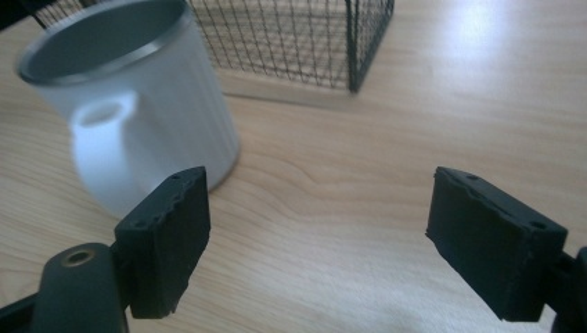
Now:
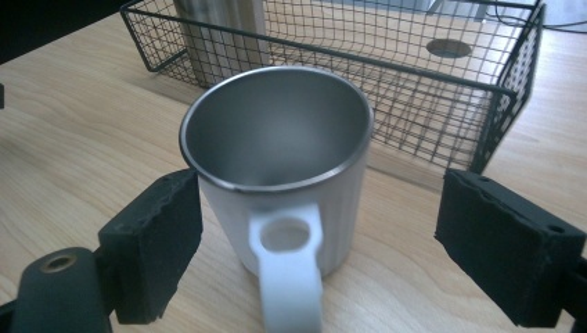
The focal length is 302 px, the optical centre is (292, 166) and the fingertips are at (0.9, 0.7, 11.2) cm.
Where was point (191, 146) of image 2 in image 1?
[33, 68]
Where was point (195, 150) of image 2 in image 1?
[37, 70]
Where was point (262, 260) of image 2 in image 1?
[77, 136]
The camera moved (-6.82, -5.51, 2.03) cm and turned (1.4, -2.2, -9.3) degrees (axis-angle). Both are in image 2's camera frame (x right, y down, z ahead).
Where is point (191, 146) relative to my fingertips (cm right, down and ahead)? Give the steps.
Match in image 1: (33, 68)
Lens distortion: small
Corrected for the turn = (33, 68) rotated by (-1.4, 2.2, 9.3) degrees = (72, 41)
Shift in x = 72 - 191 = -119 px
Pixels from centre = 72 - 292 = -220 px
Depth = (focal length * move right - pixels from centre * move ahead) / shift = (302 * (-6.82) - (-220) * 2.03) / (-119) = (-2059.64 - (-446.6)) / (-119) = -1613.04 / (-119) = 13.6 cm
Right of the camera = (x - centre x) * depth / focal length = (191 - 292) * 13.6 / 302 = -4.5 cm
Down from the camera = (y - centre y) * depth / focal length = (146 - 166) * 13.6 / 302 = -0.9 cm
Offset = (right, down, depth) - fingertips = (-4.5, -0.9, 13.6) - (0.9, 0.7, 11.2) = (-5.4, -1.6, 2.4) cm
Would the fingertips close on that exact spot? no
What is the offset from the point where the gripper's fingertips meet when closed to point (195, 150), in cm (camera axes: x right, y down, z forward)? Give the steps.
Match in image 1: (37, 70)
Lens distortion: small
Corrected for the turn = (37, 70) rotated by (-1.4, 2.2, 9.3) degrees = (76, 43)
Shift in x = 76 - 195 = -119 px
Pixels from centre = 76 - 292 = -216 px
Depth = (focal length * move right - pixels from centre * move ahead) / shift = (302 * (-6.82) - (-216) * 2.03) / (-119) = (-2059.64 - (-438.48)) / (-119) = -1621.16 / (-119) = 13.6 cm
Right of the camera = (x - centre x) * depth / focal length = (195 - 292) * 13.6 / 302 = -4.4 cm
Down from the camera = (y - centre y) * depth / focal length = (150 - 166) * 13.6 / 302 = -0.7 cm
Offset = (right, down, depth) - fingertips = (-4.4, -0.7, 13.6) - (0.9, 0.7, 11.2) = (-5.3, -1.4, 2.4) cm
Would the fingertips close on that exact spot? no
